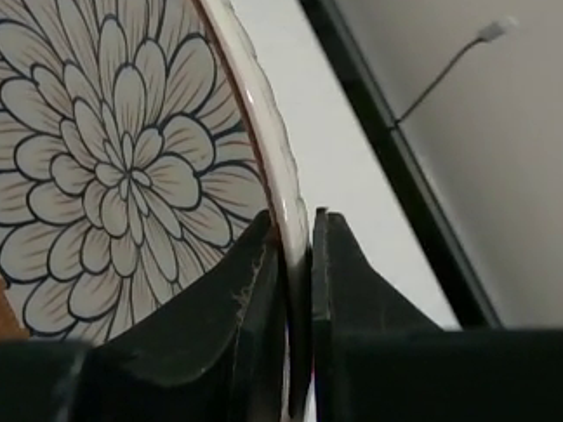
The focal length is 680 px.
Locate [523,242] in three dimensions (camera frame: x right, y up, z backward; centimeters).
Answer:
(36.6, -4.8, -101.4)

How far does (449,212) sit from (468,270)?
9.4cm

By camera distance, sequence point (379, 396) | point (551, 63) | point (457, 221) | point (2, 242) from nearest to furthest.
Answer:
1. point (379, 396)
2. point (2, 242)
3. point (551, 63)
4. point (457, 221)

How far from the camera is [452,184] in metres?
1.068

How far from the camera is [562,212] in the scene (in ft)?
3.169

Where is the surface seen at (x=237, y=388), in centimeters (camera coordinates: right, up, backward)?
(-0.4, -1.7, -7.0)

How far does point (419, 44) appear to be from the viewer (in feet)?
3.423

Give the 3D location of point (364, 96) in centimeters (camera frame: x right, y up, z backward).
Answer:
(13.8, 19.1, -111.5)

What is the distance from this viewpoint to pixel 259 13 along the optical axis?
833 millimetres

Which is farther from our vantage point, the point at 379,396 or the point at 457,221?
the point at 457,221

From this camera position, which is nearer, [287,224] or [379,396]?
[379,396]

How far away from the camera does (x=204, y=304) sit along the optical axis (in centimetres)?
9.3

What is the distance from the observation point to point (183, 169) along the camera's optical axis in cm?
18.3

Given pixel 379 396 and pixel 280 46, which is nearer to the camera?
pixel 379 396

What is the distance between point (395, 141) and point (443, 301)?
0.318 m

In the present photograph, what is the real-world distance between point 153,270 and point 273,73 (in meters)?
0.636

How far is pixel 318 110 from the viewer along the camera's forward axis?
0.841 m

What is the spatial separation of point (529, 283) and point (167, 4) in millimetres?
964

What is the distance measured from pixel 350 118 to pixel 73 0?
712mm

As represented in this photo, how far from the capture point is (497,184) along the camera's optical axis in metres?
1.018

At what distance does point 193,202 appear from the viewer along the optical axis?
0.601ft

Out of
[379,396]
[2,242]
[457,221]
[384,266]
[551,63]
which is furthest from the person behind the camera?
[457,221]
